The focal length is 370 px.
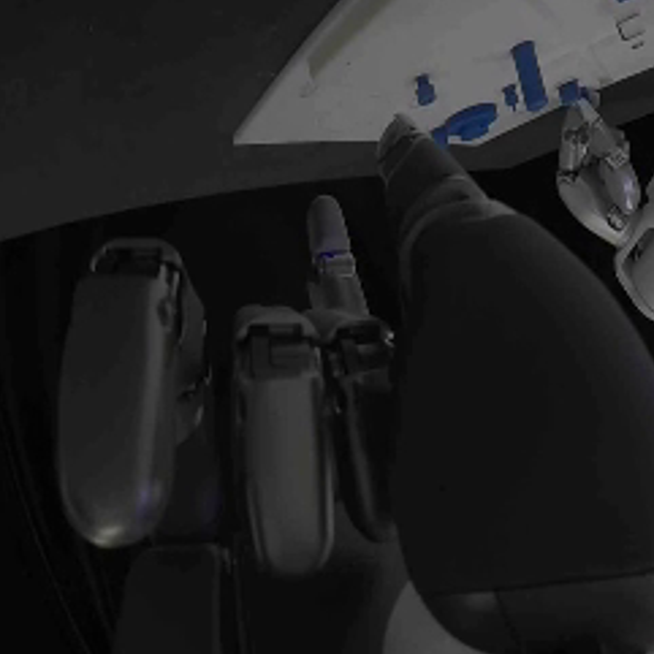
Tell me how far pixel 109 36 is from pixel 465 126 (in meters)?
0.318

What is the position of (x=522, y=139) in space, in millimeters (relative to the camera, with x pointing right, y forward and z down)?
(327, 530, -257)

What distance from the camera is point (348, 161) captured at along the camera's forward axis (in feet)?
1.363

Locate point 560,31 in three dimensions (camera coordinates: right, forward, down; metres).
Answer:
(0.154, 0.182, -0.164)

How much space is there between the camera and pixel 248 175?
0.361 m

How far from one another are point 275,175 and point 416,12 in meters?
0.269

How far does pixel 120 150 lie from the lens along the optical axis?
22.4 centimetres

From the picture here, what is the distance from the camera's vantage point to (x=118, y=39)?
0.130 metres

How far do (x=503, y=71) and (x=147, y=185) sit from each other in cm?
29.9

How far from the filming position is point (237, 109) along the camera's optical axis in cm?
22.8

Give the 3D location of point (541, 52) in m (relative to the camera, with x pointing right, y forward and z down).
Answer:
(0.149, 0.202, -0.159)

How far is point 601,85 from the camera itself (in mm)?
302

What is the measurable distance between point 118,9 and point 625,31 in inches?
11.36

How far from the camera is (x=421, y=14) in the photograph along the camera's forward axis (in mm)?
138

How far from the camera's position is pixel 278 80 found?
0.202m

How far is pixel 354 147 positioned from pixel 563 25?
0.237m

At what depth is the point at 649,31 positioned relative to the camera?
17.2 centimetres

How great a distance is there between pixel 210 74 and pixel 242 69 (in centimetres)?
1.8
